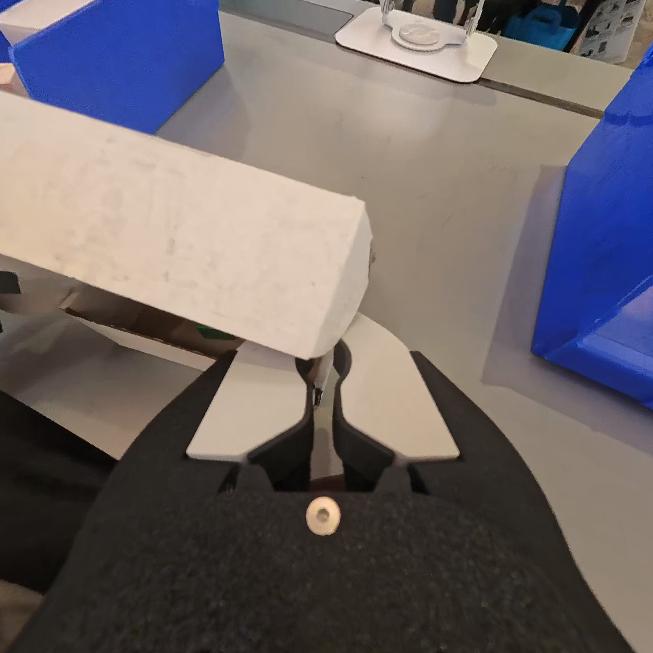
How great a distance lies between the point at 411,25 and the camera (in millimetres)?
433

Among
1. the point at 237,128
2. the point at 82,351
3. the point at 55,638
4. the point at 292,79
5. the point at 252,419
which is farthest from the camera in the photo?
the point at 292,79

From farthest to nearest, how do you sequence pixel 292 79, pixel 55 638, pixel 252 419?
pixel 292 79, pixel 252 419, pixel 55 638

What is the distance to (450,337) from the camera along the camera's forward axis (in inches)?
8.51

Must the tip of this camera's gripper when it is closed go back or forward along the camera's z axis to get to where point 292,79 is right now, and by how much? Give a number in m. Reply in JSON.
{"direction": "forward", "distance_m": 0.228}

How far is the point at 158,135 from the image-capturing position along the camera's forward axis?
30.7cm

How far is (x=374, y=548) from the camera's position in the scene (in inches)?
1.78

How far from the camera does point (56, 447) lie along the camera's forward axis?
0.234 metres

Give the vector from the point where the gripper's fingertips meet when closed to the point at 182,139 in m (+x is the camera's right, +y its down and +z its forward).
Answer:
(-0.159, -0.198, 0.162)

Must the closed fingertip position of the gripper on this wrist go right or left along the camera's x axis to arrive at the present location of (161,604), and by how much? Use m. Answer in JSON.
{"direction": "left", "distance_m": 0.023}

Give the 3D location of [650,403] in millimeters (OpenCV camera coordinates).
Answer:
(200, 48, 169)

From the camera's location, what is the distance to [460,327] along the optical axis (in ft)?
0.723

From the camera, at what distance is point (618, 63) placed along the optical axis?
54.87 inches

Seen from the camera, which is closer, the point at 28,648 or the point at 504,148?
the point at 28,648

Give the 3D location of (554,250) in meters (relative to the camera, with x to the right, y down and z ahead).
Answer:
(0.208, -0.069, 0.249)

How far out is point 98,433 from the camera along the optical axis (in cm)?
17.5

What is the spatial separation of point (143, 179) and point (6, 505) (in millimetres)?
292

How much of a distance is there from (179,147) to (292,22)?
1.845 ft

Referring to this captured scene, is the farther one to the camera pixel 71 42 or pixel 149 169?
pixel 71 42

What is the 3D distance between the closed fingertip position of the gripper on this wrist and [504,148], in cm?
34.4

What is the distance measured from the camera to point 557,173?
31.0 centimetres

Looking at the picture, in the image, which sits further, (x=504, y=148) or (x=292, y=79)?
(x=292, y=79)

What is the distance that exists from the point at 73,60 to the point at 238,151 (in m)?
0.133

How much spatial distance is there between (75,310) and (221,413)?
14.9 centimetres

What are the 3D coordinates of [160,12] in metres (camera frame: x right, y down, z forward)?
(-0.159, -0.300, 0.262)

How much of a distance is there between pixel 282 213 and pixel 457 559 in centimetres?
8.8

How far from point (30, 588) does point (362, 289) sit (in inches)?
12.55
